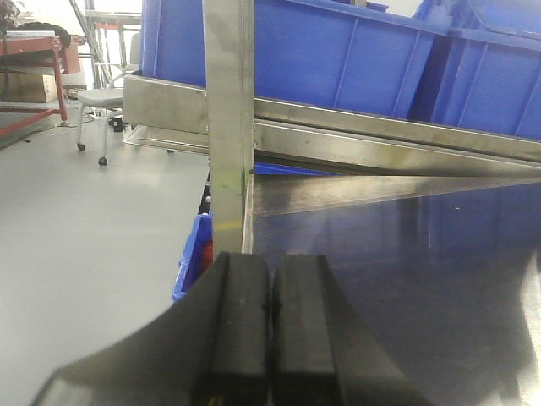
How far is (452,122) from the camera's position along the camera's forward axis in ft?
2.22

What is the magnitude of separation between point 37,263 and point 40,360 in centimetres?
52.0

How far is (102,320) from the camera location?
1.35 meters

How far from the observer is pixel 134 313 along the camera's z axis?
1406mm

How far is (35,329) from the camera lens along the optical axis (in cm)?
130.1

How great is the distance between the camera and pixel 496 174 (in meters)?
0.64

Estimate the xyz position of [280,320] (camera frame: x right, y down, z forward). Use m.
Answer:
(0.004, 0.028, 0.086)

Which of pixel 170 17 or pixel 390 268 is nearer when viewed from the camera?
pixel 390 268

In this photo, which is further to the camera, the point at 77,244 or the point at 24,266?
the point at 77,244

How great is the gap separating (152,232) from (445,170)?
1.49 metres

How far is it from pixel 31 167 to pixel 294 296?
9.378ft

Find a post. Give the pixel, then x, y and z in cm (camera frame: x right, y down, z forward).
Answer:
(227,126), at (-4.4, -8.0, 58.0)

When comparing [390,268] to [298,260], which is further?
[390,268]

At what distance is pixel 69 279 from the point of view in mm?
1534

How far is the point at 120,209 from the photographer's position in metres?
2.08

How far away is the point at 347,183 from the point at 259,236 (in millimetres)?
206

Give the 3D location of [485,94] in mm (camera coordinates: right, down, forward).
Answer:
(355, -140, 657)

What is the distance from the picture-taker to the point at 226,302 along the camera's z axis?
91 mm
